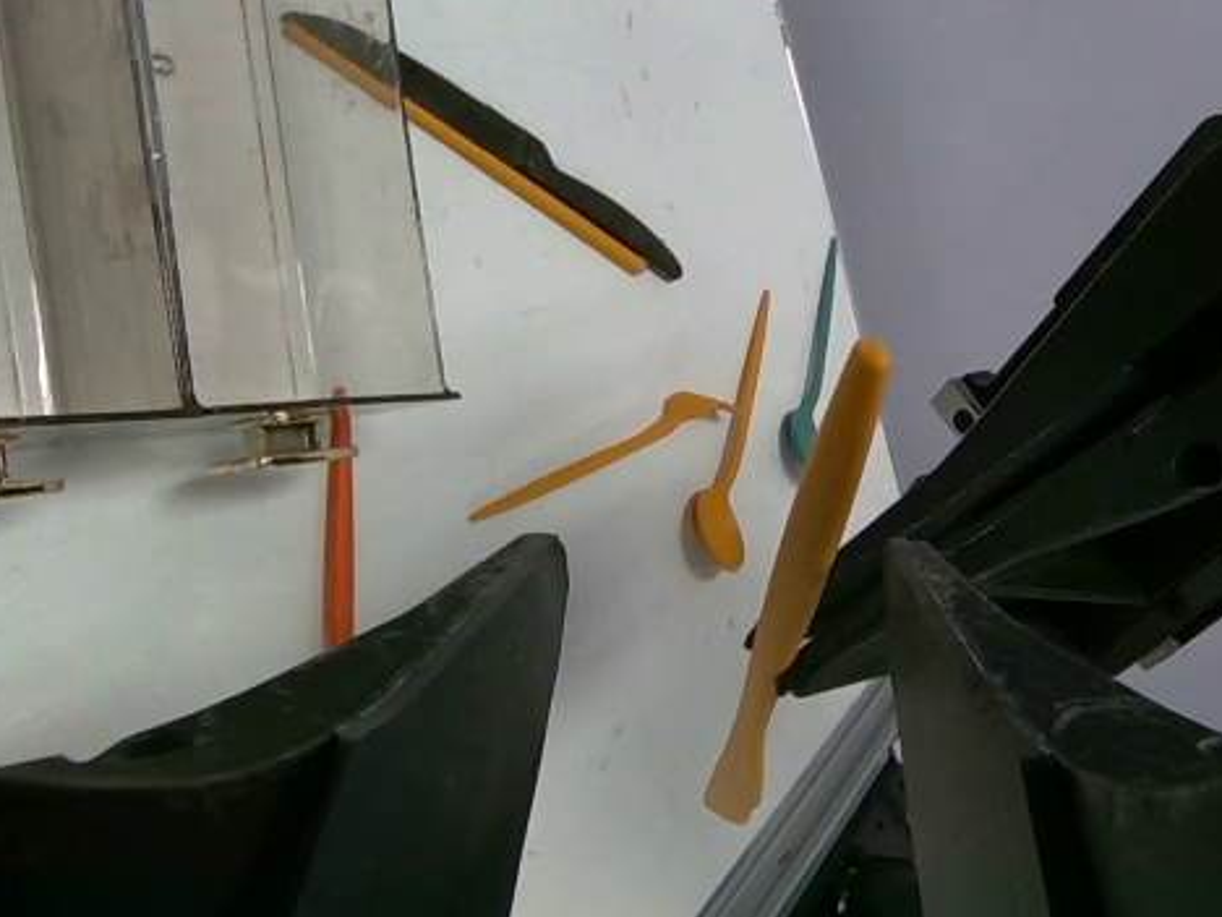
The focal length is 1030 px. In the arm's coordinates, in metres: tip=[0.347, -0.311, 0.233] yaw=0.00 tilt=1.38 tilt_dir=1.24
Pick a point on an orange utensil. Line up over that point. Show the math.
Orange utensil: at (682, 408)
Spot straight below the gripper: (12, 643)
Gap right in the image ≈ 0.264 m
Gap up in the image ≈ 0.141 m
Image right, in the arm's axes = (cos(yaw), sin(yaw)) = (cos(0.00), sin(0.00)) = (1.000, 0.000)
Image up, in the arm's axes = (-sin(yaw), cos(yaw)) = (0.000, 1.000)
Move = gap right * image right + gap up * image up = 0.264 * (1.000, 0.000) + 0.141 * (0.000, 1.000) = (0.264, 0.141) m
Goal = tip + move = (0.347, -0.311) + (0.264, 0.141) = (0.611, -0.170) m
Distance to move = sqrt(0.264^2 + 0.141^2) = 0.299 m
Lined up before moving (within 0.02 m)? 0.299 >= 0.02, so no
